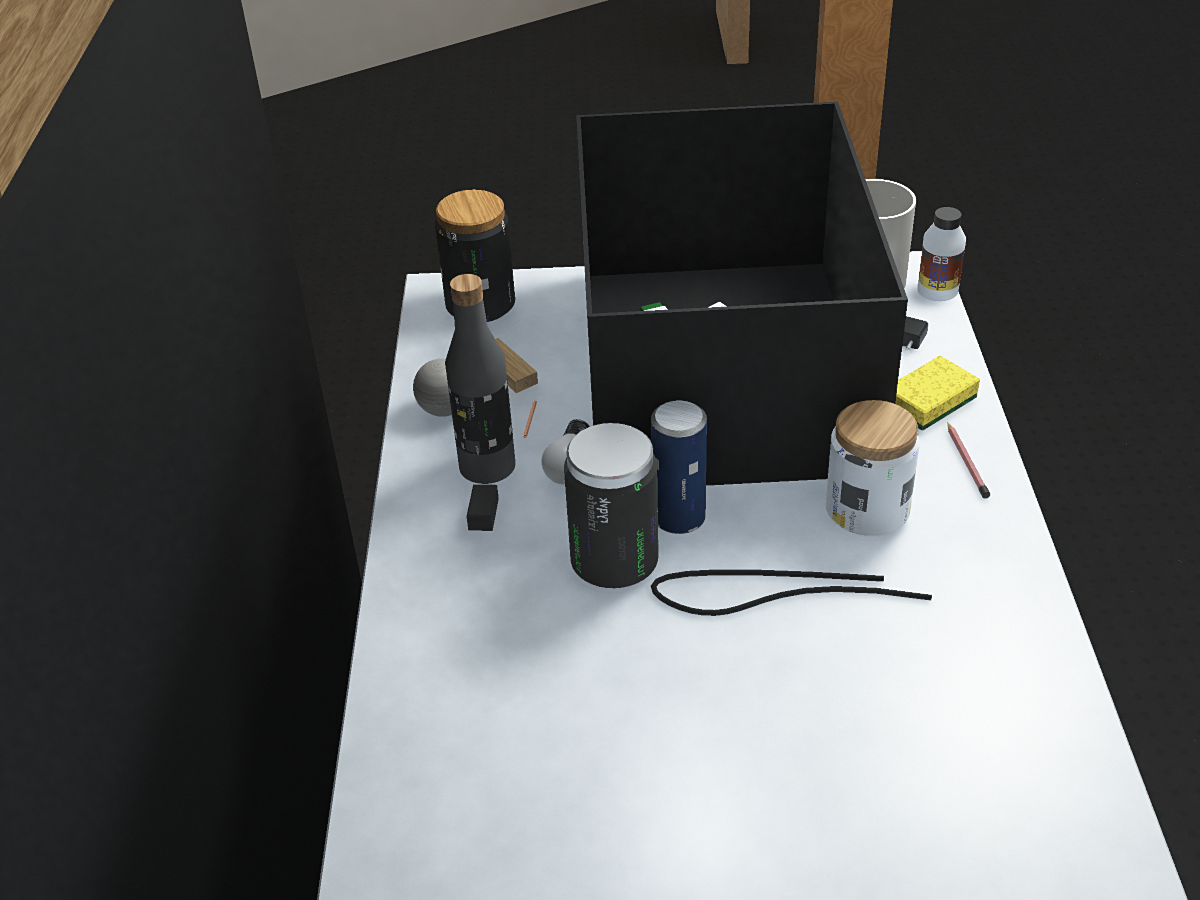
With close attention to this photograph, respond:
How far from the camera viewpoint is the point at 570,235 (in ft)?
11.467

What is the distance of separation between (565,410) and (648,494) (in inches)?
11.71

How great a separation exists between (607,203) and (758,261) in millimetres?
206

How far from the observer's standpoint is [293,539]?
5.669 ft

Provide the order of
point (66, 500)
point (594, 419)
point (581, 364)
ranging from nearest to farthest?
point (66, 500) < point (594, 419) < point (581, 364)

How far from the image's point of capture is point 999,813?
3.838ft

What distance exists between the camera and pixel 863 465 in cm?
135.9

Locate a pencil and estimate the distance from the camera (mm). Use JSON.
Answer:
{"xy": [968, 462], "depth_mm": 1485}

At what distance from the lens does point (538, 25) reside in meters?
4.420

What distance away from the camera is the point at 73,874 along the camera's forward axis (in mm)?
998

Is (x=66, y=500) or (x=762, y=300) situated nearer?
(x=66, y=500)

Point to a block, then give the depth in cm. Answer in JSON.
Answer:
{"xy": [482, 507], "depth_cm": 144.1}

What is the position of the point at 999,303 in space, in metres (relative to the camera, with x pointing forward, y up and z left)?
(3.211, 0.327, -0.892)

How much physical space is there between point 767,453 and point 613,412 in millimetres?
167

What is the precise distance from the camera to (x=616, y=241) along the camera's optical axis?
5.752ft

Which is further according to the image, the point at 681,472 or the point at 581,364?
the point at 581,364

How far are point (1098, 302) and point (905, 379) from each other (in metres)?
1.827

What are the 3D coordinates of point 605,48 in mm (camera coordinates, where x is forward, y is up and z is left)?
(4279, 1194, -16)

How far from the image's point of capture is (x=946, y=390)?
1.548 m
